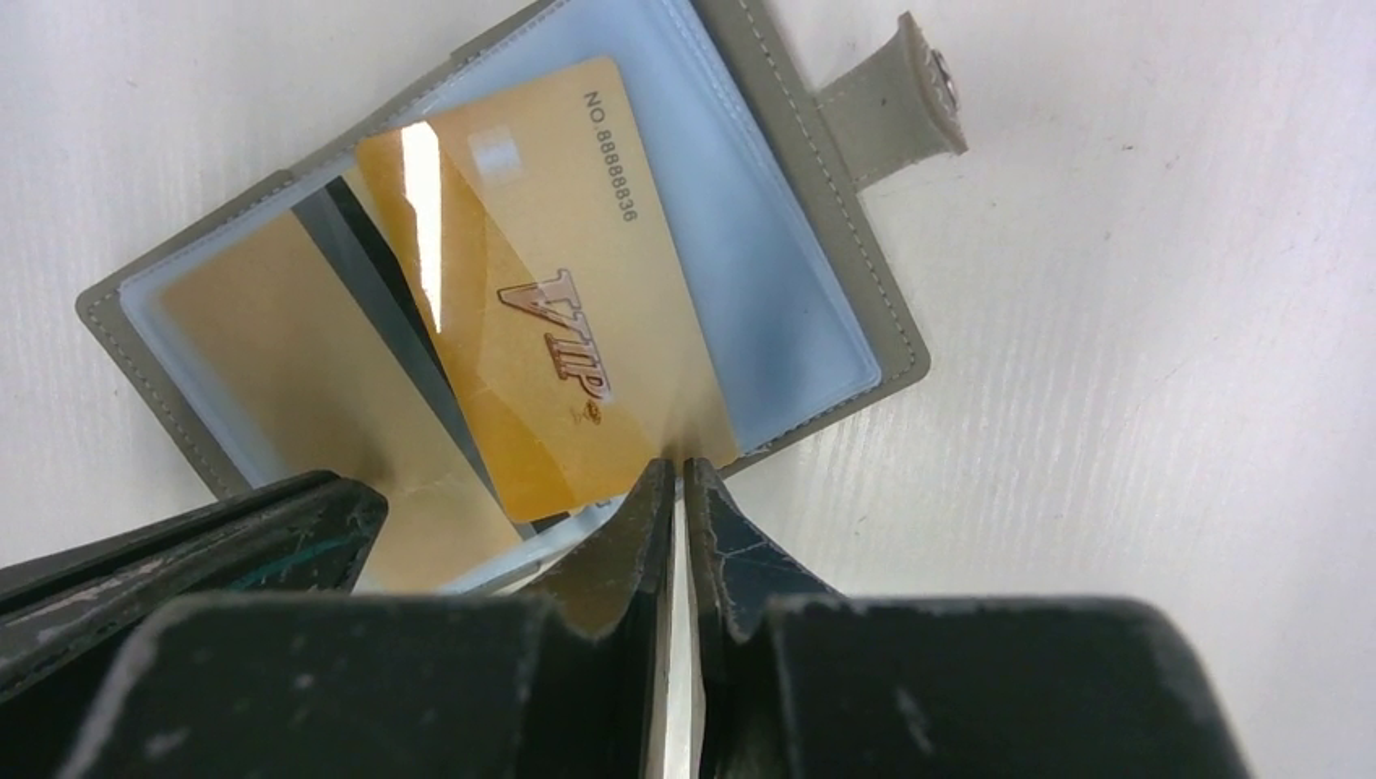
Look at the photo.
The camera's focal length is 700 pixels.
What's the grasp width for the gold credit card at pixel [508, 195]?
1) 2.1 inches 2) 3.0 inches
1
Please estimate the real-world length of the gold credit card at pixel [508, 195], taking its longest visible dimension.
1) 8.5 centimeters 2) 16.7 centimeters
1
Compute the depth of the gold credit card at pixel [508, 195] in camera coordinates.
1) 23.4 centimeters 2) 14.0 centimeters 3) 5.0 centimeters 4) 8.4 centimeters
2
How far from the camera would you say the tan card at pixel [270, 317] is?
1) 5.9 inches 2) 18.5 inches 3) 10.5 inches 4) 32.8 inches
1
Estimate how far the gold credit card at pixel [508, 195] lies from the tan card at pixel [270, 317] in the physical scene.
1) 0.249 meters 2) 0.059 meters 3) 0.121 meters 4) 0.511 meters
2
